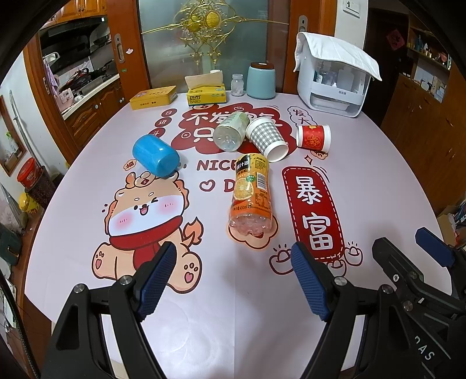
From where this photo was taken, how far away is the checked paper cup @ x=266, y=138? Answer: Estimated at 13.4 in.
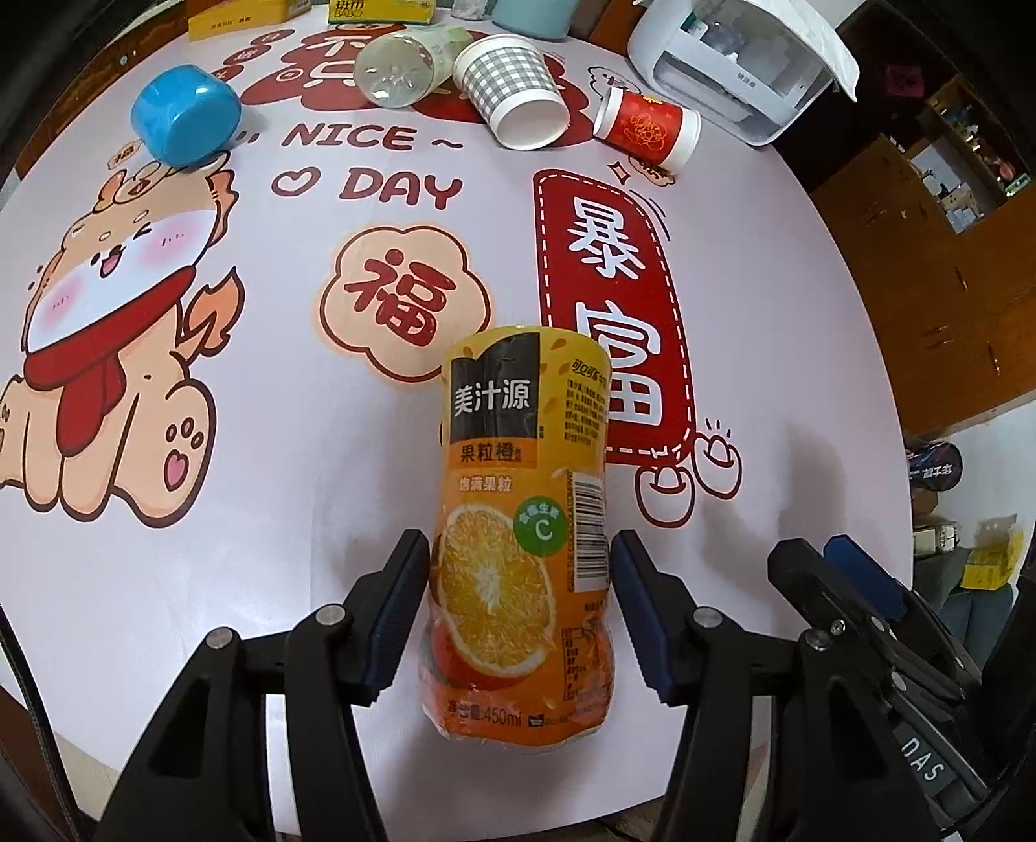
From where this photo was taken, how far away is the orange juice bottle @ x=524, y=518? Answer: Estimated at 4.0 in.
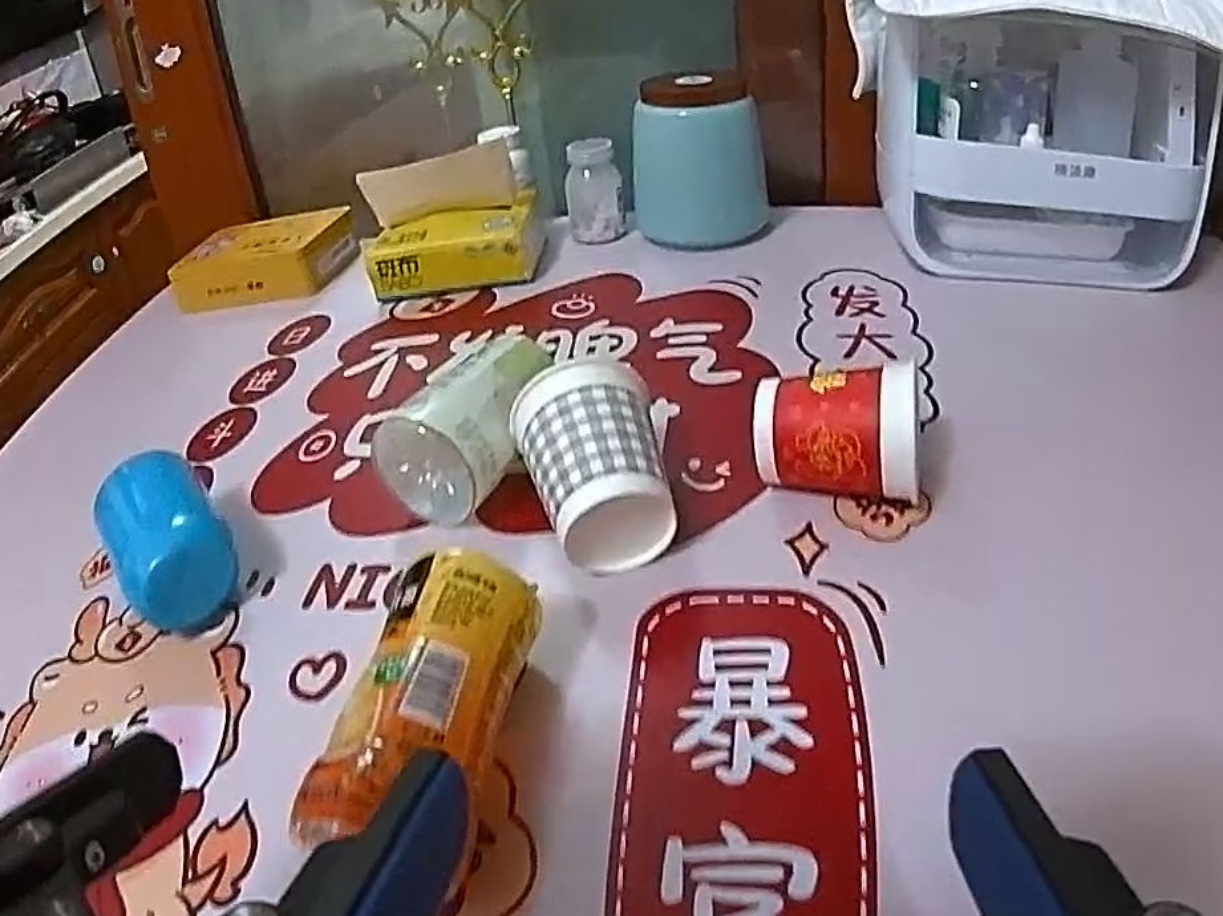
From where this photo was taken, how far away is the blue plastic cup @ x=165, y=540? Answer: Estimated at 13.2 in.
